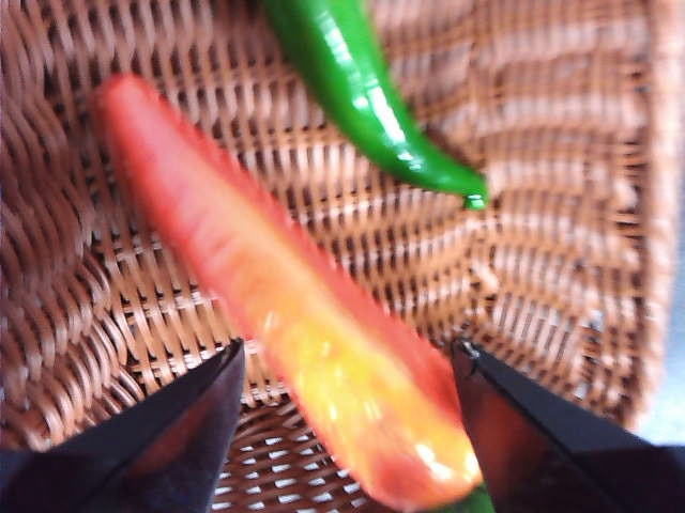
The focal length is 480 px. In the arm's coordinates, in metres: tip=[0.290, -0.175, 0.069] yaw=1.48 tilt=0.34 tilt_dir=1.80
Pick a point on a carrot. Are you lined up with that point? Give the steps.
Carrot: pixel (289, 321)
Spot straight below the gripper: (354, 373)
Gap right in the picture ≈ -0.015 m
Gap up in the picture ≈ 0.015 m
Picture right, in the arm's axes = (cos(yaw), sin(yaw)) = (cos(1.48), sin(1.48)) = (0.091, 0.996)
Picture up, in the arm's axes = (-sin(yaw), cos(yaw)) = (-0.996, 0.091)
Move = gap right × picture right + gap up × picture up = -0.015 × (0.091, 0.996) + 0.015 × (-0.996, 0.091) = (-0.016, -0.014) m
Goal = tip + move = (0.290, -0.175) + (-0.016, -0.014) = (0.274, -0.189) m
Distance to move = √((-0.016)² + (-0.014)²) = 0.021 m
Lined up (within 0.02 m)? 0.021 ≥ 0.02, so no
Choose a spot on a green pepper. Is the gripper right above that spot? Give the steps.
Green pepper: pixel (364, 96)
Spot straight below the gripper: (354, 373)
Gap right in the picture ≈ 0.015 m
Gap up in the picture ≈ 0.070 m
Picture right, in the arm's axes = (cos(yaw), sin(yaw)) = (cos(1.48), sin(1.48)) = (0.091, 0.996)
Picture up, in the arm's axes = (-sin(yaw), cos(yaw)) = (-0.996, 0.091)
Move = gap right × picture right + gap up × picture up = 0.015 × (0.091, 0.996) + 0.070 × (-0.996, 0.091) = (-0.068, 0.021) m
Goal = tip + move = (0.290, -0.175) + (-0.068, 0.021) = (0.222, -0.154) m
Distance to move = √((-0.068)² + 0.021²) = 0.071 m
Lined up (within 0.02 m)? 0.071 ≥ 0.02, so no
